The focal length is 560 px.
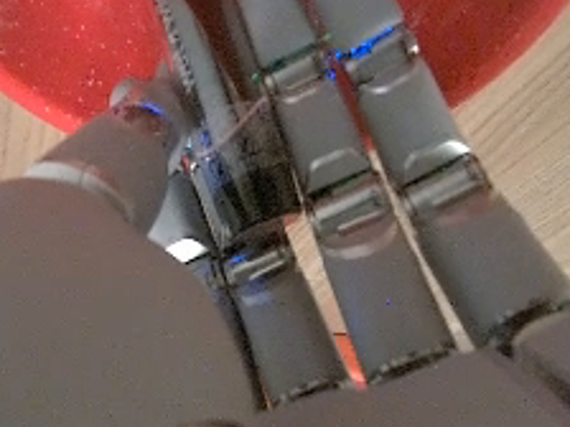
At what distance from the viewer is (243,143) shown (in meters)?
0.12

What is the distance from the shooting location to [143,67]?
19.0 centimetres

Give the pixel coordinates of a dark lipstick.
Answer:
[192, 36]

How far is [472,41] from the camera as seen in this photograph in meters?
0.16

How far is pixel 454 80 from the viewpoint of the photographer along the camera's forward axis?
0.535 ft

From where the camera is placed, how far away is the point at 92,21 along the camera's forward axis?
0.593 feet

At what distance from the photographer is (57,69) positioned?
6.76 inches

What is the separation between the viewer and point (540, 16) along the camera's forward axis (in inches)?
5.82
